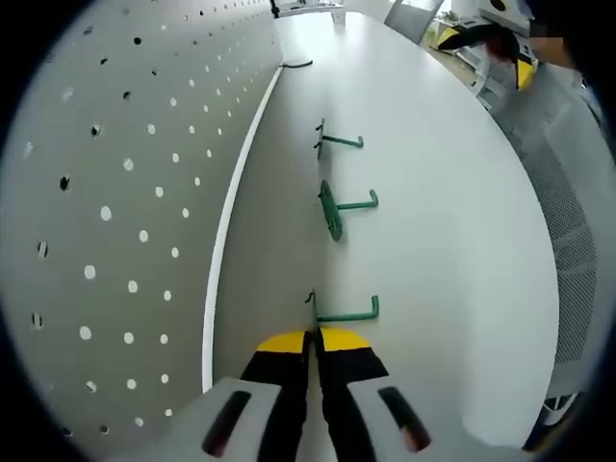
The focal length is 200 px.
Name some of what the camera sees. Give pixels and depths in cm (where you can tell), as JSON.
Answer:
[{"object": "white bench", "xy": [443, 241], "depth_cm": 13.2}, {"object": "pegboard", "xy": [125, 192]}]

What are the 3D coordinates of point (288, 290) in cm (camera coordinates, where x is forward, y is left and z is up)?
(13.6, 1.5, -3.7)

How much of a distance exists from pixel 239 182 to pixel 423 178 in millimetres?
167

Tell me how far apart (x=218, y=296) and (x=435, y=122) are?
0.943 ft

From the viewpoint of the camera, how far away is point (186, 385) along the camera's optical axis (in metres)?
0.09

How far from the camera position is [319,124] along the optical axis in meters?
0.20

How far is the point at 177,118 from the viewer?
0.09 metres

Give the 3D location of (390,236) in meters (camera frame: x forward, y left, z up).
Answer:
(0.140, -0.058, -0.001)

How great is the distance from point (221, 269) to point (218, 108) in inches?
5.20

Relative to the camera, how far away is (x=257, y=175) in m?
0.18

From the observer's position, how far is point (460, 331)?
105 millimetres

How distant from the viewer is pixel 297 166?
0.17 m

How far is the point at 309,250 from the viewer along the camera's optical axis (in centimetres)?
14.4

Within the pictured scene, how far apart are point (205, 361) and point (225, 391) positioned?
9.4 cm

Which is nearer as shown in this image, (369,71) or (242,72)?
(242,72)

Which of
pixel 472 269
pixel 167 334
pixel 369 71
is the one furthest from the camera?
pixel 369 71

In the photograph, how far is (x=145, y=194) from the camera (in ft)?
0.25

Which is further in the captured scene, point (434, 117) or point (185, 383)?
point (434, 117)
